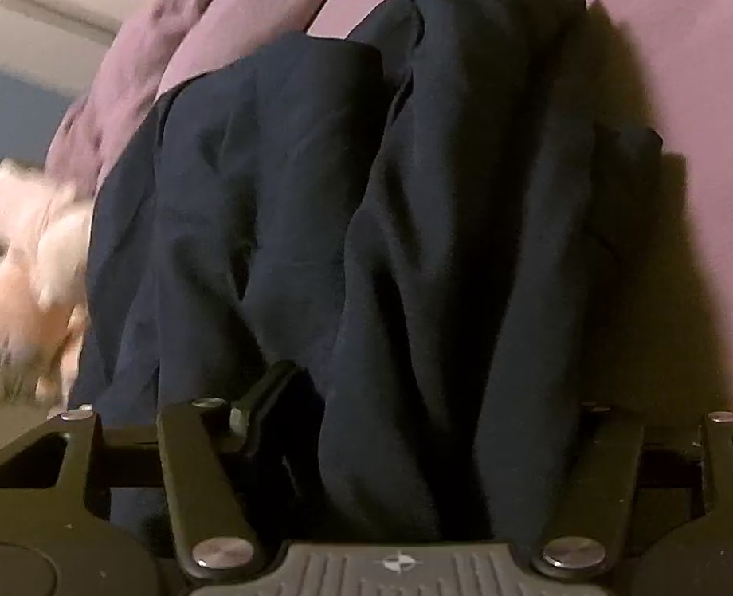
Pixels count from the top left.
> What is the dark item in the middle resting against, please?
A pink fabric surface
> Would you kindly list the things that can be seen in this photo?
There is a dark piece of cloth, pink fabric, a pale cream and peach object at the left edge, and the gripper's dark mechanical parts along the bottom.
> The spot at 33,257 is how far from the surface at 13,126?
1.713m or so.
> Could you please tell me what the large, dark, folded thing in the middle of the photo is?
Dark navy or black fabric
